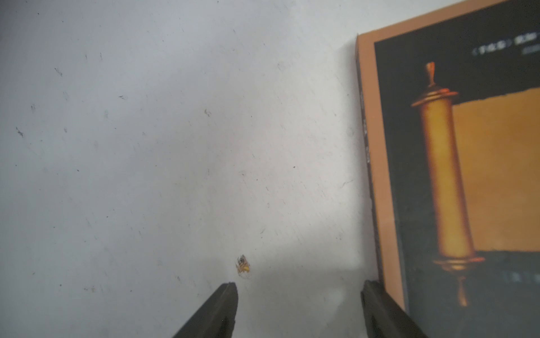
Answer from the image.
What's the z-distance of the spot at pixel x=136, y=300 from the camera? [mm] Approx. 126 millimetres
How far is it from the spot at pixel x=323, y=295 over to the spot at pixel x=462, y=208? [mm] Approx. 79 millimetres
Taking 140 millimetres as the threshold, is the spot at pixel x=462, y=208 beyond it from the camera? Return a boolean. False
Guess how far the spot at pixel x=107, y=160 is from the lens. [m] Approx. 0.146 metres
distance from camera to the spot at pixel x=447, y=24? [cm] Approx. 9.7 centimetres
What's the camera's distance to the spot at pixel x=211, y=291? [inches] Approx. 4.5 inches
